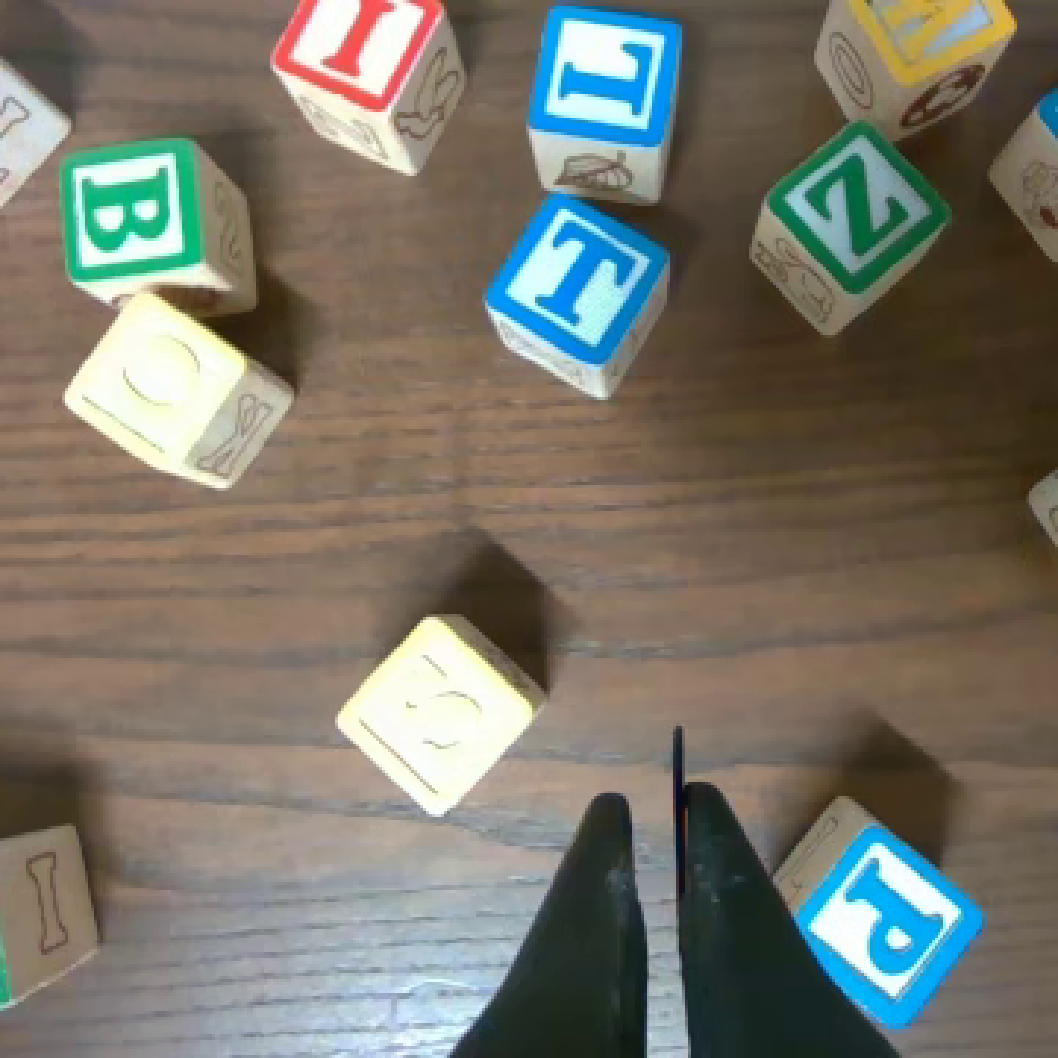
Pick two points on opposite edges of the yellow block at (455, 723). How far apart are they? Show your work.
Actual size ≈ 3.0 cm
Edges: (385, 660), (496, 760)
Size in the image = √((496 − 385)² + (760 − 660)²) = 149 px
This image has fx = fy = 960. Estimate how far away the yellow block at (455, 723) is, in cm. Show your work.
Depth = focal length × actual size ÷ size in the image = 960 × 3.0 ÷ 149 = 19.3 cm
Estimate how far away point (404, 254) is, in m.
0.234
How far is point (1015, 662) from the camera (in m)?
0.223
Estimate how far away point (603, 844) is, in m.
0.081
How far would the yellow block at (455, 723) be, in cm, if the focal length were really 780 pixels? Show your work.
Depth = focal length × actual size ÷ size in the image = 780 × 3.0 ÷ 149 = 15.7 cm
